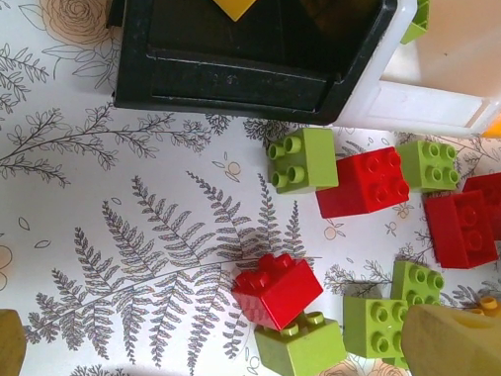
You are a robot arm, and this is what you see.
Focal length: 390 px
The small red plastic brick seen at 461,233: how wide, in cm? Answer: Just about 3.8 centimetres.
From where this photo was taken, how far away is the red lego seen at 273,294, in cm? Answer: It's roughly 17.9 centimetres from the lens.
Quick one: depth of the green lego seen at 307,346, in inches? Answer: Estimated at 7.1 inches.
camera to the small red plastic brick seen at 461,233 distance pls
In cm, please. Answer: It's about 25.0 centimetres away.
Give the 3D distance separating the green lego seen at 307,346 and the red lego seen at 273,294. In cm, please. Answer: Somewhere around 3.0 centimetres.
